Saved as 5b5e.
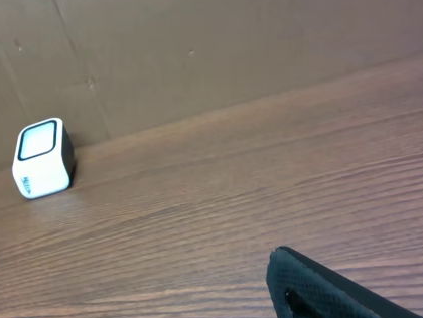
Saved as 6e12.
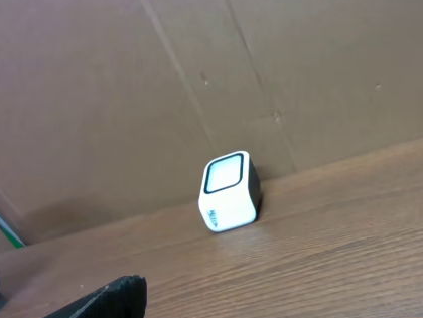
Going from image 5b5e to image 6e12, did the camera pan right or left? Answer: left
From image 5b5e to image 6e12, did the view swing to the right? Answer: no
